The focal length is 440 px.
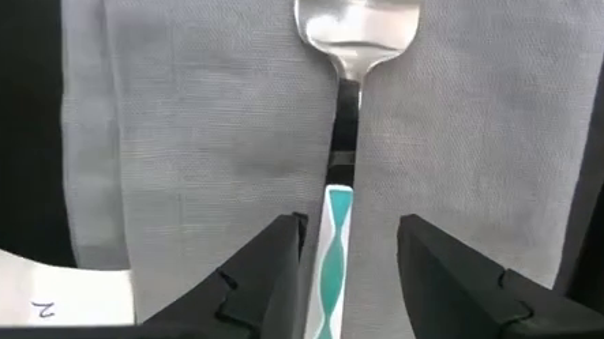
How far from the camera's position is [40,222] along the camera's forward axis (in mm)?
124

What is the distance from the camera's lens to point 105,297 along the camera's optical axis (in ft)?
0.41

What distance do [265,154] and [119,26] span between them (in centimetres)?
4.7

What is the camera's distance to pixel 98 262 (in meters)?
0.13

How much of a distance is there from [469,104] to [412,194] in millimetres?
27

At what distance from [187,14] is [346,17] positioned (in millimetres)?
38

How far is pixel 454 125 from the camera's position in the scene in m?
0.11

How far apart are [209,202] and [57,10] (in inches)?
2.32

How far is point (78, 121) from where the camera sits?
11.6cm

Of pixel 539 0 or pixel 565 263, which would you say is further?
pixel 565 263

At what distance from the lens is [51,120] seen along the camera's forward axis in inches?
4.54

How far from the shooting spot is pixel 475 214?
0.12m

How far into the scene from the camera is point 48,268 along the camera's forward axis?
119mm

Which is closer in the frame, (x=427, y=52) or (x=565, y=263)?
(x=427, y=52)

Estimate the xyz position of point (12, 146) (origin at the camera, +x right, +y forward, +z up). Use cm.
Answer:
(-7.5, 11.8, 0.6)

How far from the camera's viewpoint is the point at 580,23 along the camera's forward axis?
102 millimetres

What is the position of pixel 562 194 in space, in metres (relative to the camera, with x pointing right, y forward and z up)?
(0.070, 0.117, -0.007)

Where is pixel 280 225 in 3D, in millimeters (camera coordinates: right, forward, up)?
(-5, 98, -12)

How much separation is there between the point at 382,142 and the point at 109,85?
0.07 m
